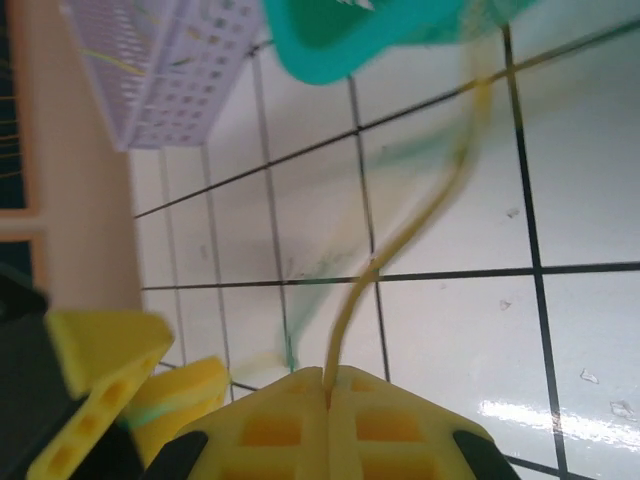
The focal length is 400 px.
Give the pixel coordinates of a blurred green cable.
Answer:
(292, 335)

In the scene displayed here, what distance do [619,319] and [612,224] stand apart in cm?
4.2

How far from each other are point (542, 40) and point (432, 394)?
199mm

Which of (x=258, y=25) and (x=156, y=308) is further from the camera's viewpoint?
(x=156, y=308)

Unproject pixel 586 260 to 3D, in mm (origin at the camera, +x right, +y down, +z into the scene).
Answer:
(122, 7, 179)

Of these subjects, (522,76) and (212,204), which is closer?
(522,76)

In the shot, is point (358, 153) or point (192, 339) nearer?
point (358, 153)

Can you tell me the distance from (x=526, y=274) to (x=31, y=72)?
66.9 centimetres

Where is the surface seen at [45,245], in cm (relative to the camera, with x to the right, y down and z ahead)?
(-38.2, 0.2, 54.5)

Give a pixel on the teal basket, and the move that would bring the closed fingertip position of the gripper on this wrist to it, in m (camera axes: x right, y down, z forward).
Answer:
[370,35], offset (0.014, -0.102, 0.034)

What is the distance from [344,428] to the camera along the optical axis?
6.4 centimetres

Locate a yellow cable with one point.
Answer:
(440, 200)

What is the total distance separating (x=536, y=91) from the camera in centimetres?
18.8

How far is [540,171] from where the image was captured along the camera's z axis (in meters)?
0.190

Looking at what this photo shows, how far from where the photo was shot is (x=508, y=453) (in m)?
0.209

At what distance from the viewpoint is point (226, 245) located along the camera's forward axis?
1.277ft

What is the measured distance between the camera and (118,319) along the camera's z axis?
0.141 meters

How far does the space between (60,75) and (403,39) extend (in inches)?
24.75

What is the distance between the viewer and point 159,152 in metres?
0.482

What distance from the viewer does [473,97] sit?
209 millimetres
